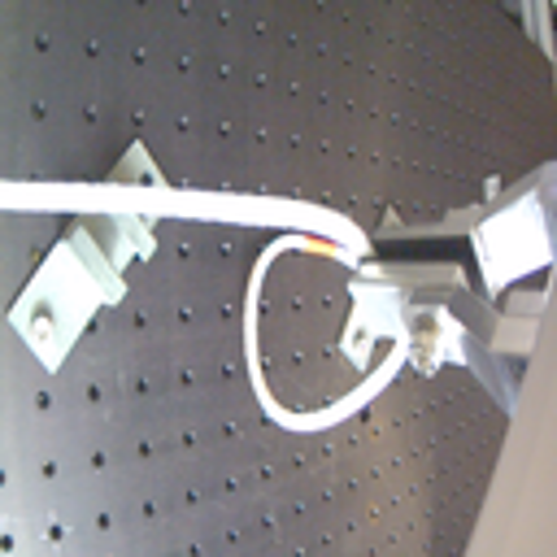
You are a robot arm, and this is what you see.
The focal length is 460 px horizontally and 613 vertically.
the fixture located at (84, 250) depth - 17 centimetres
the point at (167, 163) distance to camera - 22 centimetres
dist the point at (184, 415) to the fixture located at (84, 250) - 9 centimetres
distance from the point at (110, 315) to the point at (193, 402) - 6 centimetres
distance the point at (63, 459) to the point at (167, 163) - 12 centimetres
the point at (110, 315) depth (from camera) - 20 centimetres
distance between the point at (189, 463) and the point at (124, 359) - 6 centimetres
